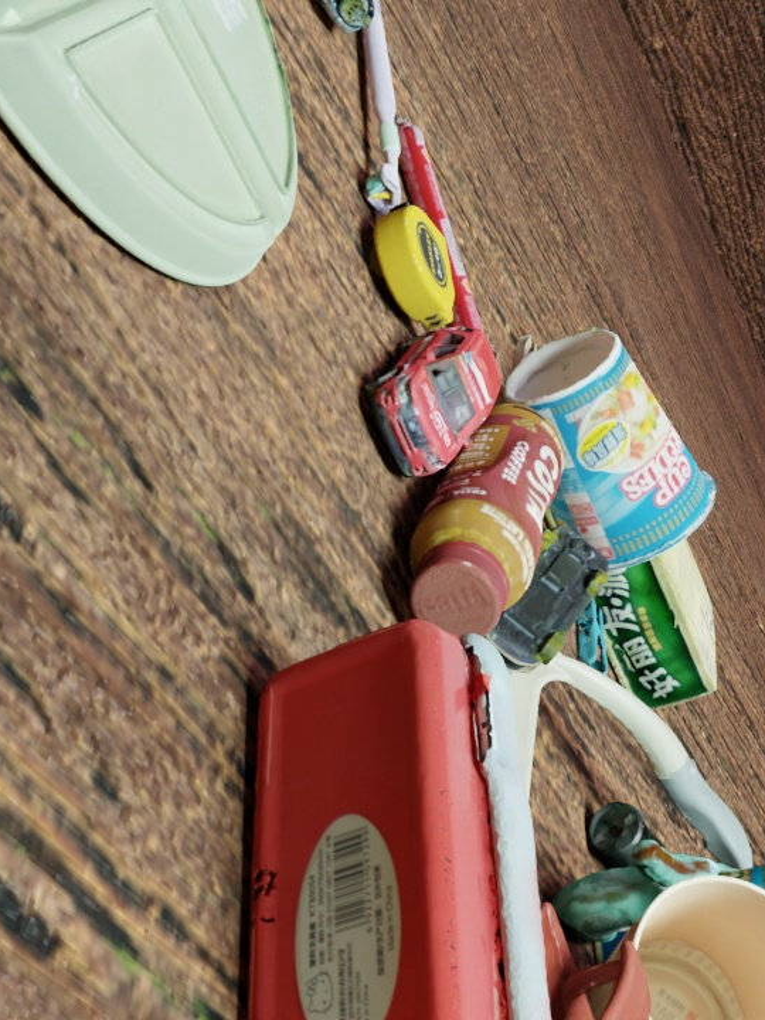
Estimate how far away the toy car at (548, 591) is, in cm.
64.6
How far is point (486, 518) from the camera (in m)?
0.590
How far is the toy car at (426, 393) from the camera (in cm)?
63.4
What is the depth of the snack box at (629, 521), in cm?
87.6
